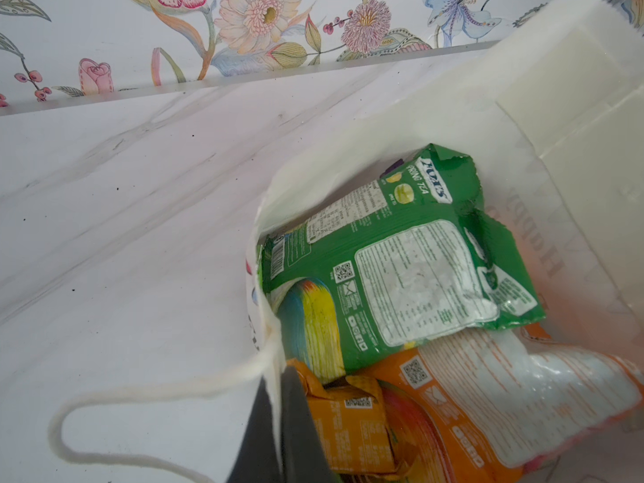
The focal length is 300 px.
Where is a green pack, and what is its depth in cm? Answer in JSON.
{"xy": [398, 268], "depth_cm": 16.5}
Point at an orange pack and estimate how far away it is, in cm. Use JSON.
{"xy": [493, 399], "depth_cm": 14.0}
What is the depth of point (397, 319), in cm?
15.2
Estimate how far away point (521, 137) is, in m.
0.175
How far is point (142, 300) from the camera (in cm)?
33.1
